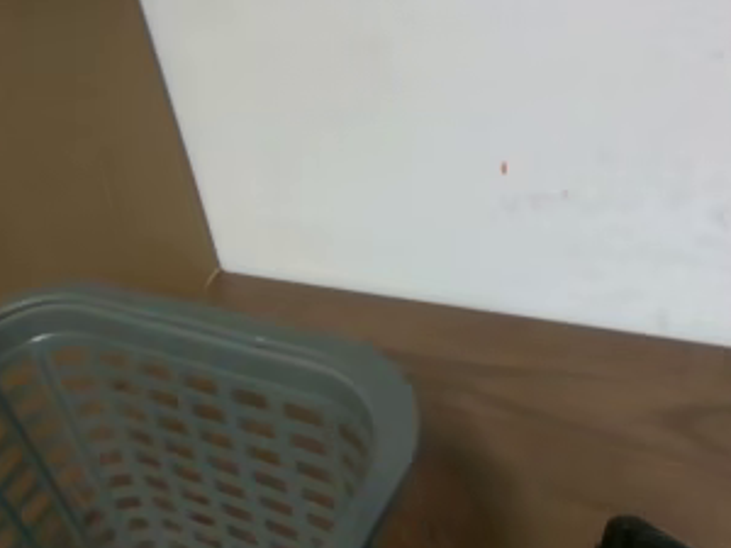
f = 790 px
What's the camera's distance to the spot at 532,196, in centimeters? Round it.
Roughly 74 centimeters.
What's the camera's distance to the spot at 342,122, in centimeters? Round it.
Roughly 77 centimeters.
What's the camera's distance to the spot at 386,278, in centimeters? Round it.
Roughly 87 centimeters.
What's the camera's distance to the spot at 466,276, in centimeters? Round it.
Roughly 82 centimeters.
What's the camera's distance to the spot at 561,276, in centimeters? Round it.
Roughly 78 centimeters.
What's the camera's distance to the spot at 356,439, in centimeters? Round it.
Roughly 40 centimeters.
